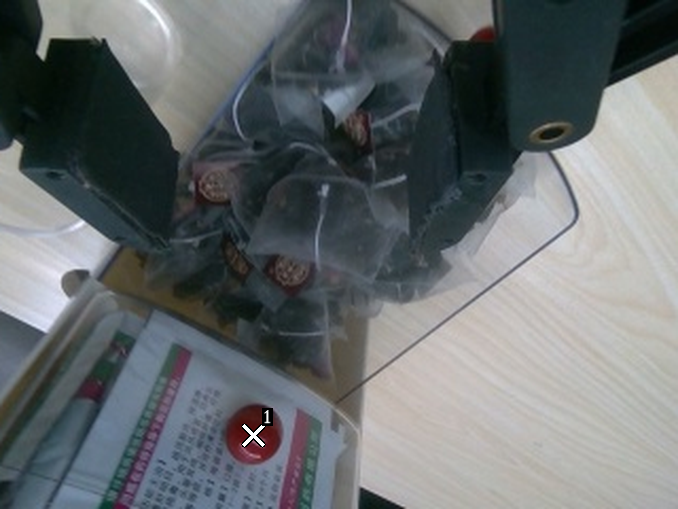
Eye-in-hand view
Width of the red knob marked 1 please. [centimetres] Roughly 1.6 cm
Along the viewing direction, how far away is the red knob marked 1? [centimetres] Roughly 13.4 cm
